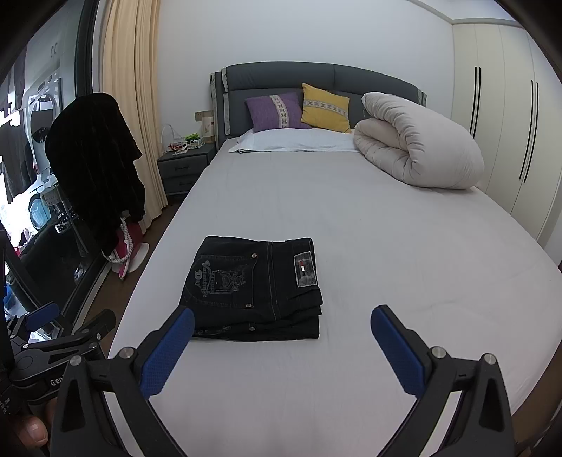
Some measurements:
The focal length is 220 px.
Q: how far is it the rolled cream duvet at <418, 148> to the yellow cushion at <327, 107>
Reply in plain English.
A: The distance separating the rolled cream duvet at <418, 148> and the yellow cushion at <327, 107> is roughly 87.5 centimeters.
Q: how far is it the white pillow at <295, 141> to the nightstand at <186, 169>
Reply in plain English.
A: The distance separating the white pillow at <295, 141> and the nightstand at <186, 169> is roughly 85.9 centimeters.
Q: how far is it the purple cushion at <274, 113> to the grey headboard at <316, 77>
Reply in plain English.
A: The distance separating the purple cushion at <274, 113> and the grey headboard at <316, 77> is roughly 54.6 centimeters.
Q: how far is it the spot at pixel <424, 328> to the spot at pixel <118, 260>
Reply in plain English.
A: The distance separating the spot at pixel <424, 328> and the spot at pixel <118, 260> is roughly 141.2 centimeters.
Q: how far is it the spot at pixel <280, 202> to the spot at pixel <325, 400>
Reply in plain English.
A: The distance separating the spot at pixel <280, 202> and the spot at pixel <325, 400> is roughly 54.6 centimeters.
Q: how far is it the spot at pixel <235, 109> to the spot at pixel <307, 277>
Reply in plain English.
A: The distance separating the spot at pixel <235, 109> and the spot at pixel <307, 277> is roughly 162.0 centimeters.
